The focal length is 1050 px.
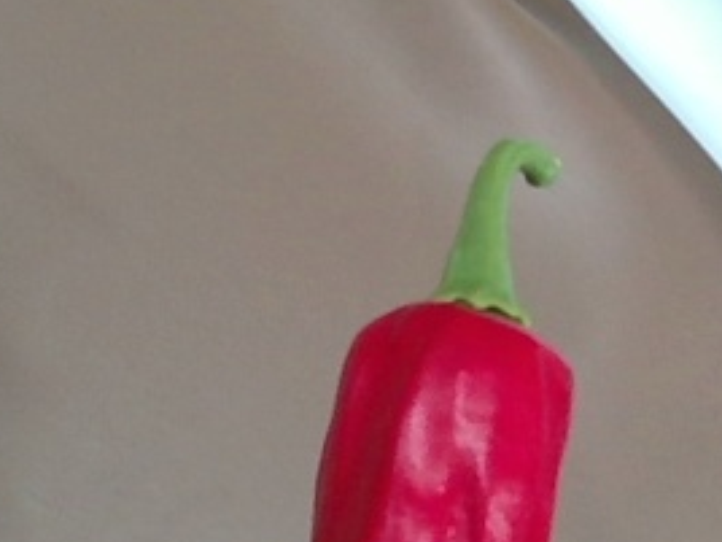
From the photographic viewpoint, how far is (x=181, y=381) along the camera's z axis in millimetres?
324

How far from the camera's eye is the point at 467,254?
0.172m

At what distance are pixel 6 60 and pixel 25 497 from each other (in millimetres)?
126

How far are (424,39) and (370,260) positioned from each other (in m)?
0.092

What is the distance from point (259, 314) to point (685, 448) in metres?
0.191

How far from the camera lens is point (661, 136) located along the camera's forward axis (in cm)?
44.7

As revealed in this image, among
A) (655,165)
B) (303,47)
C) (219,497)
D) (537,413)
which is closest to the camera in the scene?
(537,413)

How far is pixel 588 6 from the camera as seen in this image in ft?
1.459

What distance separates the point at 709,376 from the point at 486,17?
0.177m

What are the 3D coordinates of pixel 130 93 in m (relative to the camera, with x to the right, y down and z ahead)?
(-0.070, -0.056, 0.334)

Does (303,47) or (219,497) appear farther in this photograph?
(303,47)

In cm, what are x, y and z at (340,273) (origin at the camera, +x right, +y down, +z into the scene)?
(-0.6, 0.1, 35.7)

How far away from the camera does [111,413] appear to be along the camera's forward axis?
313 mm

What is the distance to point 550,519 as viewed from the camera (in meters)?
0.142

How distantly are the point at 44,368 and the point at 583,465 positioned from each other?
198 mm

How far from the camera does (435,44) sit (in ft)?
1.302

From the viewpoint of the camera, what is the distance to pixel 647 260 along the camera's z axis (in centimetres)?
42.8

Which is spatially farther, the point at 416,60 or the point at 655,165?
the point at 655,165

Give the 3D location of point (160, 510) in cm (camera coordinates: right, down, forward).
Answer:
(-5.7, 6.9, 31.3)

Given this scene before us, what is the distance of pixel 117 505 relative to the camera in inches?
12.14

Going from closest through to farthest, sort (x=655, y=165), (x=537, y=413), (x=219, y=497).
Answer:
(x=537, y=413) → (x=219, y=497) → (x=655, y=165)

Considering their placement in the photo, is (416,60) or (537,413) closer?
(537,413)

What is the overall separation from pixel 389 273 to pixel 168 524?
0.365 ft
